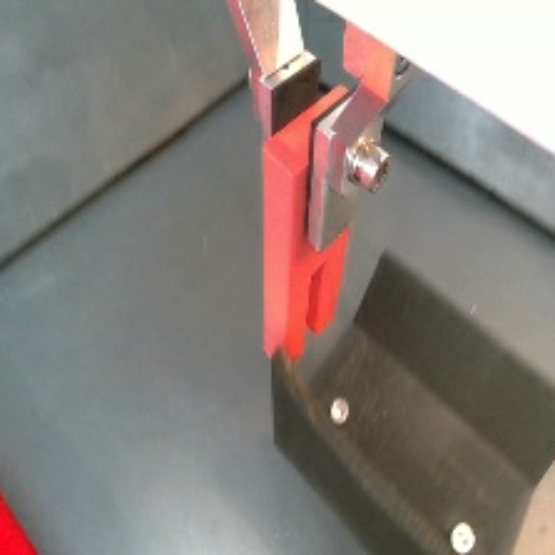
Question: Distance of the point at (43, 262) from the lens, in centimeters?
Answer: It's about 28.6 centimeters away.

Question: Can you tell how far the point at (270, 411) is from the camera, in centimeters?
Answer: About 23.1 centimeters.

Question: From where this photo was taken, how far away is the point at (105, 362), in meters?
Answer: Somewhere near 0.247 meters.

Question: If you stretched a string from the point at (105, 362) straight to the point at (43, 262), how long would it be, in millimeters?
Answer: Estimated: 88 millimeters.

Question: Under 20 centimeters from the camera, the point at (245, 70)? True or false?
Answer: false

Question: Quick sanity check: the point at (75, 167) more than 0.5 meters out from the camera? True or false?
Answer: false

